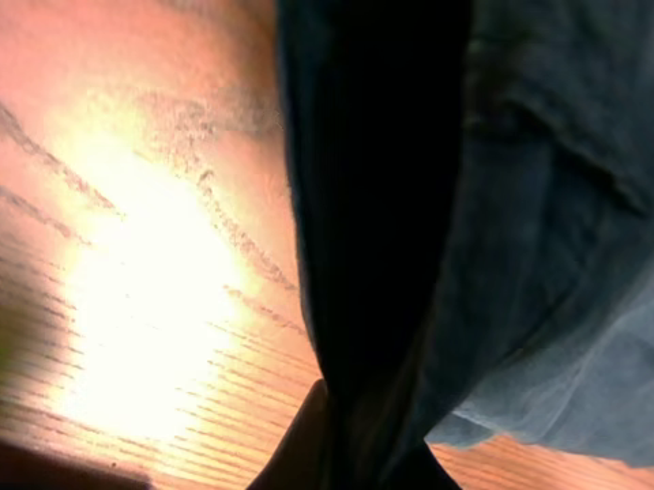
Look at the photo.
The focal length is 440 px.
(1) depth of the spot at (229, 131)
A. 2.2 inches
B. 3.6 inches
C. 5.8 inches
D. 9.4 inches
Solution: C. 5.8 inches
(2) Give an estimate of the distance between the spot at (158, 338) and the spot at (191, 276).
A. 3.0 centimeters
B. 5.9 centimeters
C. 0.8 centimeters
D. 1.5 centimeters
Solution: A. 3.0 centimeters
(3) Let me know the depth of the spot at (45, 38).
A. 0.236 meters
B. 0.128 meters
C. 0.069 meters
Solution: B. 0.128 meters
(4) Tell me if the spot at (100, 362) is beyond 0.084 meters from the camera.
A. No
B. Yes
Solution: B. Yes
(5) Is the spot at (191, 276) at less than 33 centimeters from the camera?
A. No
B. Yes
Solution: B. Yes
